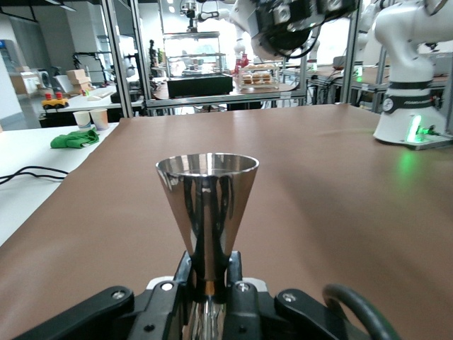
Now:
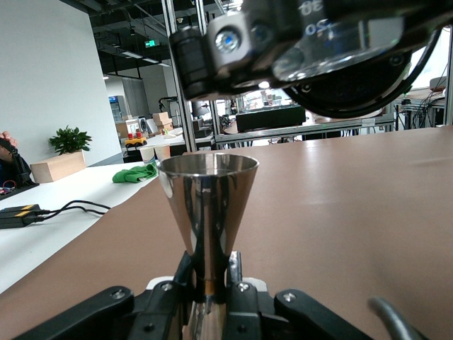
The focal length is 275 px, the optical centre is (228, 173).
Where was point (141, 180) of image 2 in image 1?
[84, 146]
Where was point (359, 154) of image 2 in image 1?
[280, 125]
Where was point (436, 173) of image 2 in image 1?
[333, 142]
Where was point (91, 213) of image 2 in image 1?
[45, 178]
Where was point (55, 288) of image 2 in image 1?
[54, 239]
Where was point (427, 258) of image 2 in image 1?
[325, 197]
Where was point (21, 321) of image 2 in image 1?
[40, 263]
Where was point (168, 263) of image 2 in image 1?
[149, 213]
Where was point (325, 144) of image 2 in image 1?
[252, 116]
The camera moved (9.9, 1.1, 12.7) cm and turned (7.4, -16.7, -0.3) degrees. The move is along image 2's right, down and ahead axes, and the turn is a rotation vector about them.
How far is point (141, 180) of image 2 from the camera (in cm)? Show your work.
In image 1: (84, 146)
Lens distortion: small
Corrected for the turn = (84, 146) rotated by (-7.4, 16.7, 0.3) degrees = (175, 182)
Disparity in x = 175 - 141 = 34 px
Pixels from centre = 175 - 228 = -53 px
Depth = (focal length × move right - pixels from centre × move ahead) / disparity = (275 × 9.9 - (-53) × 12.7) / 34 = (2722.5 - (-673.1)) / 34 = 3395.6 / 34 = 99.9 cm
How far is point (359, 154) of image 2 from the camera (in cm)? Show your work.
In image 1: (280, 125)
Lens distortion: small
Corrected for the turn = (280, 125) rotated by (-7.4, 16.7, 0.3) degrees = (369, 159)
Disparity in x = 369 - 359 = 10 px
Pixels from centre = 369 - 228 = 141 px
Depth = (focal length × move right - pixels from centre × move ahead) / disparity = (275 × 9.9 - 141 × 12.7) / 10 = (2722.5 - 1790.7) / 10 = 931.8 / 10 = 93.2 cm
